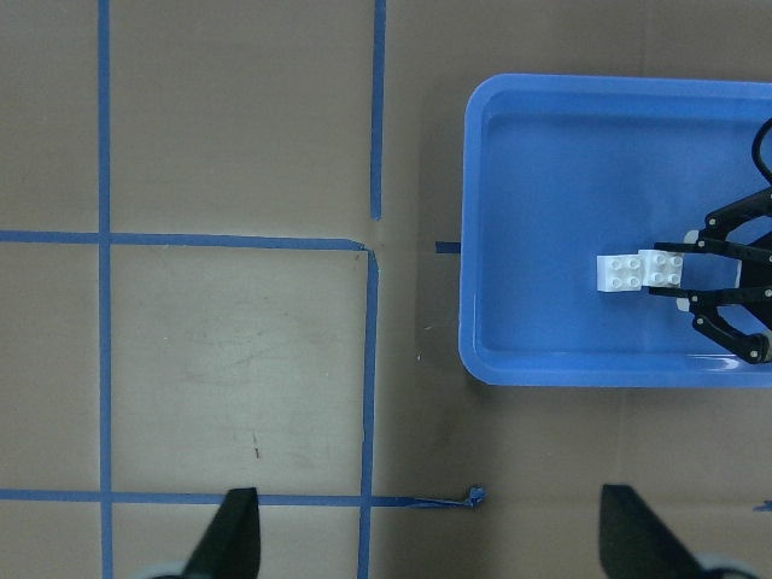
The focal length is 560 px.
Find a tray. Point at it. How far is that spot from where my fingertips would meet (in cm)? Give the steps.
Where the fingertips would meet: at (432, 492), depth ≈ 16.0 cm
Tray: at (603, 91), depth ≈ 47.1 cm
Ahead = object depth − fingertip depth = 47.1 − 16.0 = 31.1 cm
Right of the fingertips ≈ 16.8 cm
Down from the fingertips ≈ -22.7 cm
Distance = √(ahead² + right² + down²) = √(31.1² + 16.8² + (-22.7)²) = 42.0 cm
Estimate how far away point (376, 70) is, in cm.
49.6
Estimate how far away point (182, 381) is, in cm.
51.3
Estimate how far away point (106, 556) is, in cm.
52.5
